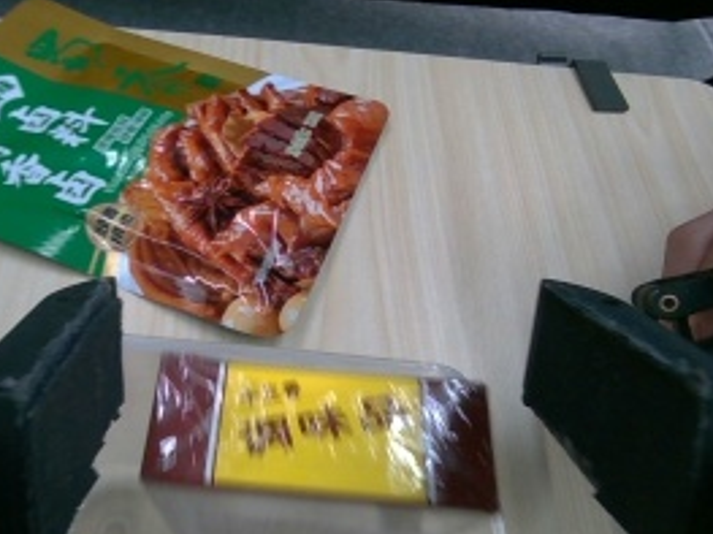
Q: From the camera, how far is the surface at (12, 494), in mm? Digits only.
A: 60
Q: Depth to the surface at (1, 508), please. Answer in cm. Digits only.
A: 6.1
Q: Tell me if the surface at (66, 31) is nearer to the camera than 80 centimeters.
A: Yes.
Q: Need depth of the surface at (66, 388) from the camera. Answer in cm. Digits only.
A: 6.8
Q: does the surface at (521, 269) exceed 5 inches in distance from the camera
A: Yes.
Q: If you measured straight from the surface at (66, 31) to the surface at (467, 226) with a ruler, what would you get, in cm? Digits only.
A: 25.6
